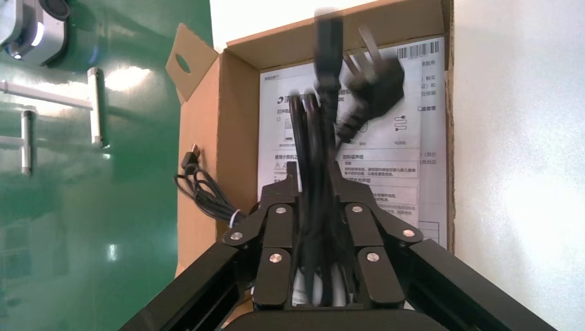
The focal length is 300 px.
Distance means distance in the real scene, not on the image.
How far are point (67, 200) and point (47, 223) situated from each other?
0.246 m

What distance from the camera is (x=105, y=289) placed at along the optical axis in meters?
1.659

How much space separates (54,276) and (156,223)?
933 mm

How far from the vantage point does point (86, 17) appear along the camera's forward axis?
1922 mm

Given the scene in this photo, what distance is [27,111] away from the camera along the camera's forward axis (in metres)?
2.125

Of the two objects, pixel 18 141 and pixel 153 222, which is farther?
pixel 18 141

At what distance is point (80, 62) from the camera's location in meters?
1.916

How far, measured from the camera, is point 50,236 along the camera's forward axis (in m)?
1.901

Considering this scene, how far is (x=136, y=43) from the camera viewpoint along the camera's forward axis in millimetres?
1708

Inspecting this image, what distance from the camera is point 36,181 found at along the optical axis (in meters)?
2.015

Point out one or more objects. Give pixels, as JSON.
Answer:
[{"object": "cord", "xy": [373, 83]}, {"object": "printed paper sheet", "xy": [407, 178]}, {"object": "box wall", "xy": [238, 137]}]

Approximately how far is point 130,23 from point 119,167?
33.31 inches

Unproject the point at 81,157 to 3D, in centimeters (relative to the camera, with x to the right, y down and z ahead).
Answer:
(-131.5, -7.2, 184.5)

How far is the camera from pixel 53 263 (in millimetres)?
1868

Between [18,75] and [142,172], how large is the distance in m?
1.535

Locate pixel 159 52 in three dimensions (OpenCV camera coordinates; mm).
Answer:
(-727, -635, 1626)
